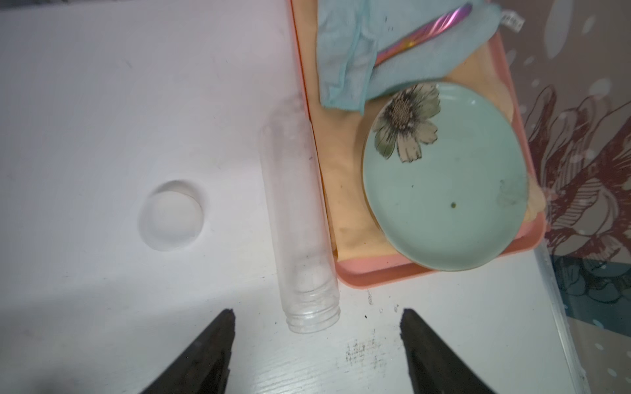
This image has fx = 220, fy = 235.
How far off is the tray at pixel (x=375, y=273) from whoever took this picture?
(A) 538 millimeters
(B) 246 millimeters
(B)
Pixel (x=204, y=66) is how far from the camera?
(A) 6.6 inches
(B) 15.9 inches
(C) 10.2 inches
(C)
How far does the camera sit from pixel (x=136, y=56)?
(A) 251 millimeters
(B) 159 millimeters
(A)
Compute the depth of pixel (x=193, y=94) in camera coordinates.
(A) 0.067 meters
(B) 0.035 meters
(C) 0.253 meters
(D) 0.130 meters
(C)
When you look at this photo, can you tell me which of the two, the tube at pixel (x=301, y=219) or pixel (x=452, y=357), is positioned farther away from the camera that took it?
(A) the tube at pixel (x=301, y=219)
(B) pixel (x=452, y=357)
(A)
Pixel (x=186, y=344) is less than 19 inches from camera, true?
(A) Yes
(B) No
(A)
